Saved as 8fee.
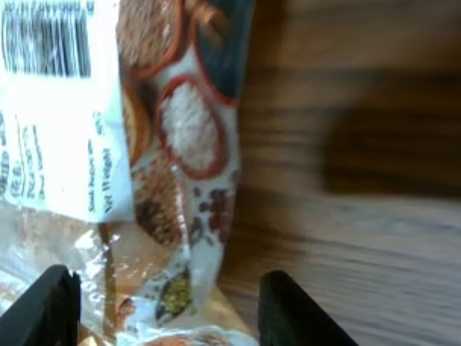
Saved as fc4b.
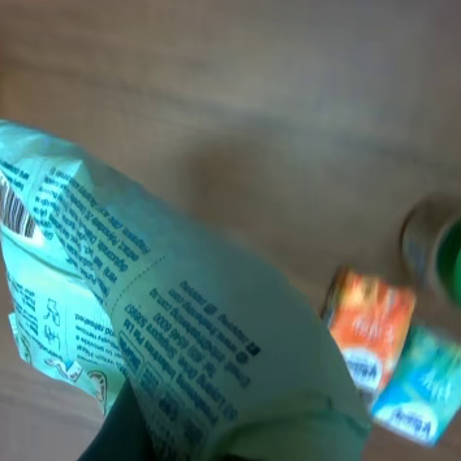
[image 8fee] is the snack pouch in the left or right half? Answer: left
